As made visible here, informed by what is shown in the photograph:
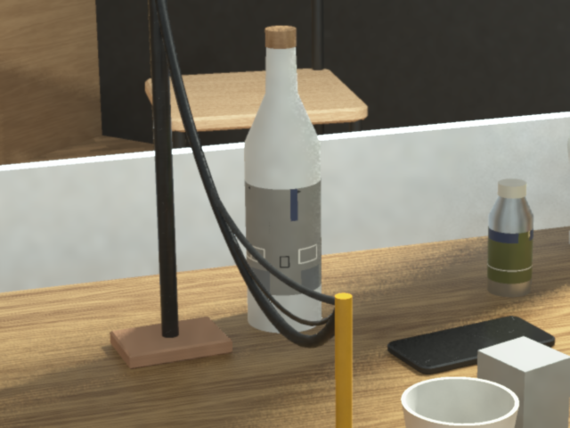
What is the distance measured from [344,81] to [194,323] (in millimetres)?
2878

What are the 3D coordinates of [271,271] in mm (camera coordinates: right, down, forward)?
(-11, 45, 1226)

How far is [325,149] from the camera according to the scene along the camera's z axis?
1.865 m

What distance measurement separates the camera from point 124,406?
1.408 meters

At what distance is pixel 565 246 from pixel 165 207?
0.552 metres

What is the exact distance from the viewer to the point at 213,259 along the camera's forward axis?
186.1 centimetres

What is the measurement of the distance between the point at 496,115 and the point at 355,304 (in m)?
2.569

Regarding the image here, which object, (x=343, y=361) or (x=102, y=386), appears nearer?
(x=343, y=361)

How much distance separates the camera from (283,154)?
1.515 m

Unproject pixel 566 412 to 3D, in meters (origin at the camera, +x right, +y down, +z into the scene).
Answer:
(0.240, 0.169, 1.332)

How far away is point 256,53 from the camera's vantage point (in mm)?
4530

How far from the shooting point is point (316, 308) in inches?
62.29

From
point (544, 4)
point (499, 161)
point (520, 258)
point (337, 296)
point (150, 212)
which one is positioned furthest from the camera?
point (544, 4)

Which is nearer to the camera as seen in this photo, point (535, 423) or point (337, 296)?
point (337, 296)

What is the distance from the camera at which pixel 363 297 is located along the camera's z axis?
5.461ft

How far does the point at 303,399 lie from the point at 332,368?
74 mm

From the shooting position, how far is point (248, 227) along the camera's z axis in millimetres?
1562
